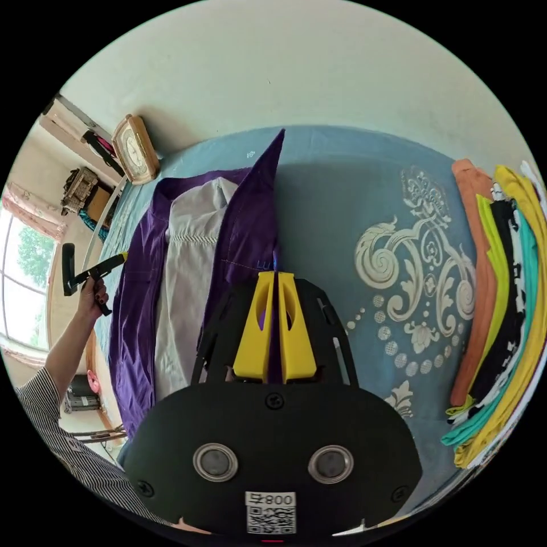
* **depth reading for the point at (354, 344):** 0.164 m.
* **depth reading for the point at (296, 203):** 0.228 m.
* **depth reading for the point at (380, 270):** 0.171 m.
